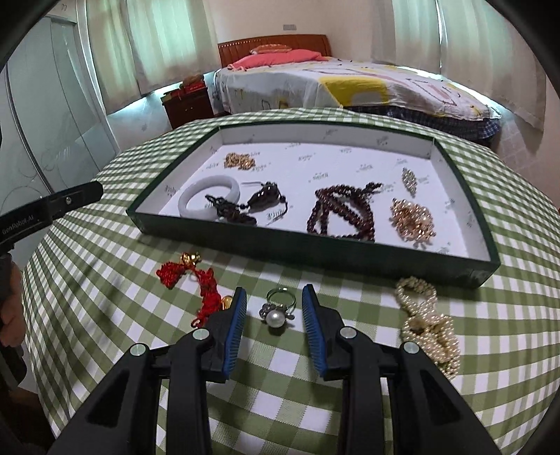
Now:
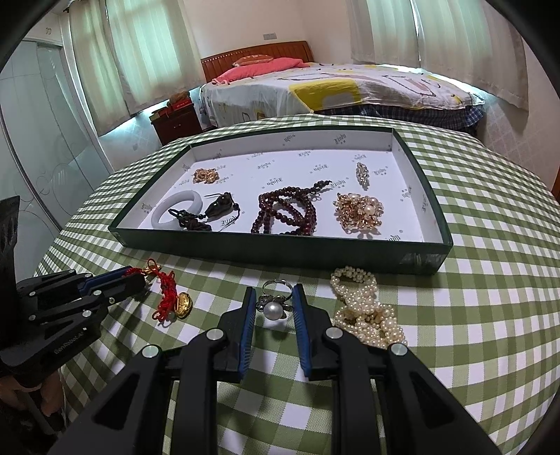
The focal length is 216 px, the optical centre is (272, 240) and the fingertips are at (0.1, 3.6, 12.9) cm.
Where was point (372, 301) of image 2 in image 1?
[435, 312]
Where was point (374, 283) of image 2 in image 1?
[435, 295]
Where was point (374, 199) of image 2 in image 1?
[425, 208]
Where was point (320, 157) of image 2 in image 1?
[363, 156]
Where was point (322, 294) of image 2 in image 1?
[386, 302]
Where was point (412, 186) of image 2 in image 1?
[455, 199]
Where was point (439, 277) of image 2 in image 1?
[480, 291]
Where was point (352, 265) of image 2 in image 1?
[416, 275]
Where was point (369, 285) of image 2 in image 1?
[431, 296]
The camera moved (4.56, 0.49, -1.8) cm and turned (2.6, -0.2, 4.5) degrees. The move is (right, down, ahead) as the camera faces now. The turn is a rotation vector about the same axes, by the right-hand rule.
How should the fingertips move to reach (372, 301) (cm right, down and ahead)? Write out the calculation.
Match in image 1: (435, 312)
Lens distortion: too large to triangulate
Depth: about 11.5 cm
Right of the camera: about 6.0 cm
Down from the camera: about 3.6 cm
From the fingertips = (right, down, depth) - fingertips = (6.0, 3.6, 11.5) - (0.1, 3.6, 12.9) = (5.9, 0.0, -1.4) cm
Would closing now pinch that exact spot? no
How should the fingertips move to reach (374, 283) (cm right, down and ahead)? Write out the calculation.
Match in image 1: (435, 295)
Lens distortion: too large to triangulate
Depth: about 12.5 cm
Right of the camera: about 6.5 cm
Down from the camera: about 2.7 cm
From the fingertips = (right, down, depth) - fingertips = (6.5, 2.7, 12.5) - (0.1, 3.6, 12.9) = (6.4, -0.9, -0.4) cm
Would closing now pinch that exact spot? no
